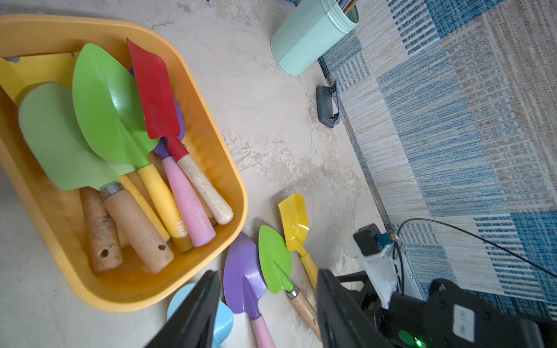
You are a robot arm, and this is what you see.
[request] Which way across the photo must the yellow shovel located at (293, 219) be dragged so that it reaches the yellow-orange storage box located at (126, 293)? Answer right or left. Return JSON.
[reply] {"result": "left"}
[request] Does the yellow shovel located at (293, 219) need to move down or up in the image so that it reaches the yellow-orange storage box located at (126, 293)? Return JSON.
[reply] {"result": "down"}
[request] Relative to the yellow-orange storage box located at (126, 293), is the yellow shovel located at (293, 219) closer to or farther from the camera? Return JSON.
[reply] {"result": "farther"}
